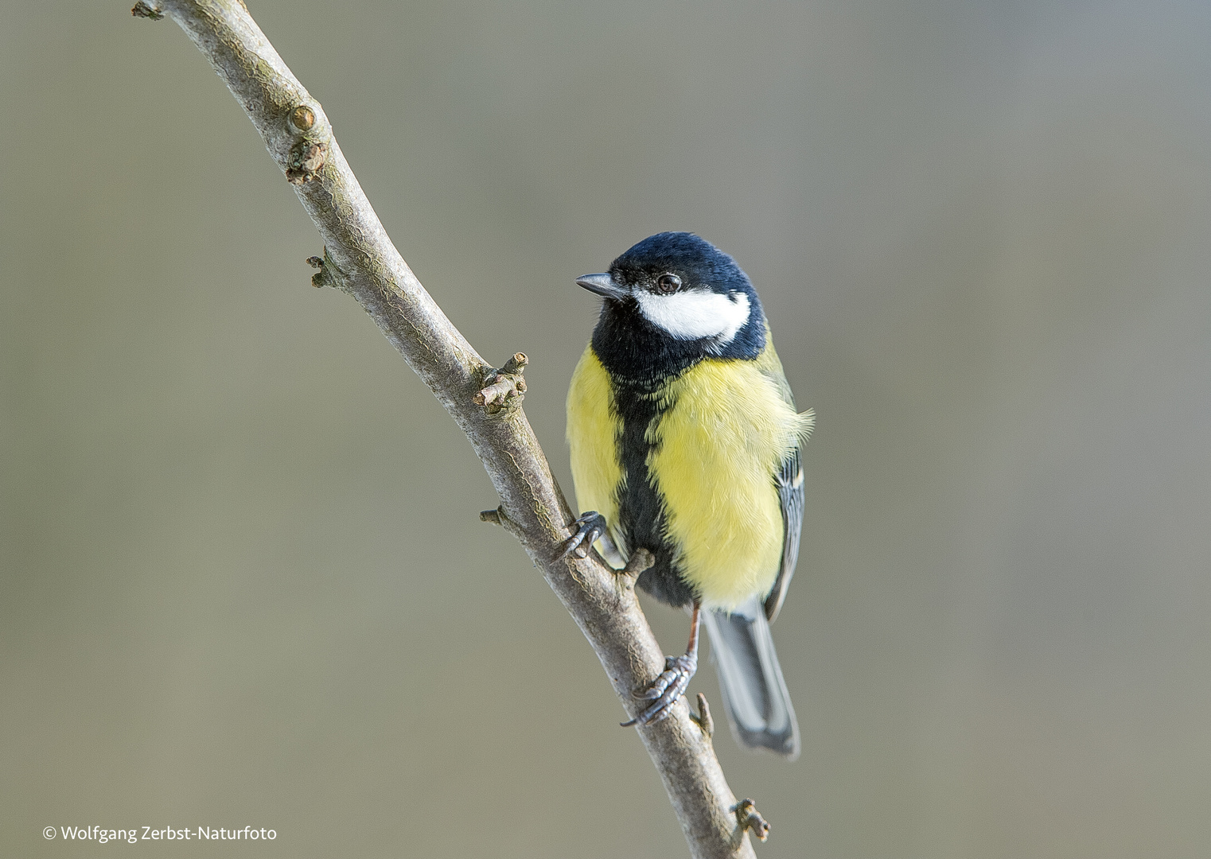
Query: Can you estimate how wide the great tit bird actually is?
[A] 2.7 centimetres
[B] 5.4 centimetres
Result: [B] 5.4 centimetres
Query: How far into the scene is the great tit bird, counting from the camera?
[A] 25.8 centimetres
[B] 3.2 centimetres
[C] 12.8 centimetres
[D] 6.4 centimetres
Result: [A] 25.8 centimetres
